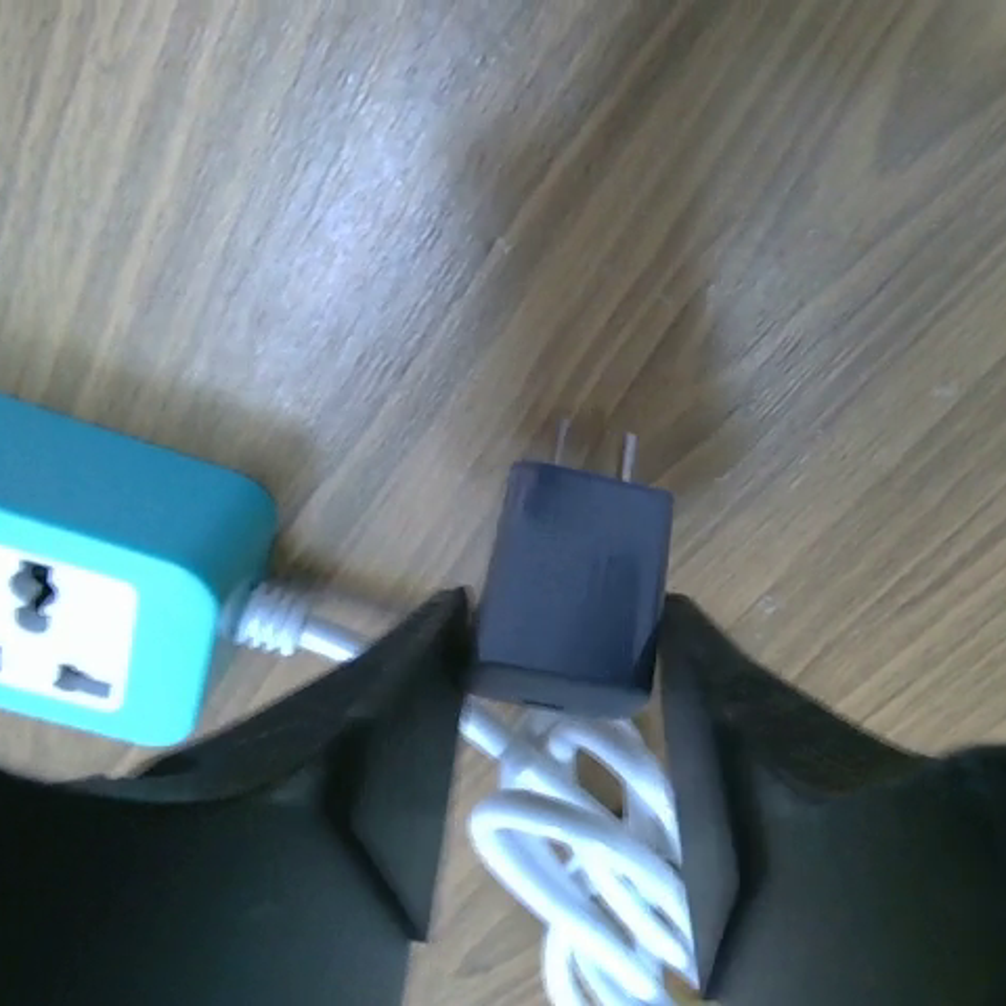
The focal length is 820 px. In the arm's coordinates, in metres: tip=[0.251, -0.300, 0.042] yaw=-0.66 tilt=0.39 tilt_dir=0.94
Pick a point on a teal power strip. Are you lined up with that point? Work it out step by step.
Teal power strip: pixel (66, 566)
Going straight down, the gripper lands at: (562, 604)
Gap right in the picture ≈ -0.084 m
Gap up in the picture ≈ 0.012 m
Picture right, in the arm's axes = (cos(yaw), sin(yaw)) = (cos(-0.66), sin(-0.66)) = (0.790, -0.613)
Picture up, in the arm's axes = (-sin(yaw), cos(yaw)) = (0.613, 0.790)
Move = gap right × picture right + gap up × picture up = -0.084 × (0.790, -0.613) + 0.012 × (0.613, 0.790) = (-0.059, 0.061) m
Goal = tip + move = (0.251, -0.300) + (-0.059, 0.061) = (0.192, -0.239) m
Distance to move = √((-0.059)² + 0.061²) = 0.085 m
Lined up (within 0.02 m)? 0.085 ≥ 0.02, so no
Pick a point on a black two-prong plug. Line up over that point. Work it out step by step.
Black two-prong plug: pixel (579, 566)
Going straight down, the gripper lands at: (562, 604)
Gap right in the picture ≈ 0.004 m
Gap up in the picture ≈ 0.013 m
Picture right, in the arm's axes = (cos(yaw), sin(yaw)) = (cos(-0.66), sin(-0.66)) = (0.790, -0.613)
Picture up, in the arm's axes = (-sin(yaw), cos(yaw)) = (0.613, 0.790)
Move = gap right × picture right + gap up × picture up = 0.004 × (0.790, -0.613) + 0.013 × (0.613, 0.790) = (0.011, 0.008) m
Goal = tip + move = (0.251, -0.300) + (0.011, 0.008) = (0.262, -0.292) m
Distance to move = √(0.011² + 0.008²) = 0.014 m
Lined up before moving (within 0.02 m)? 0.014 < 0.02, so yes
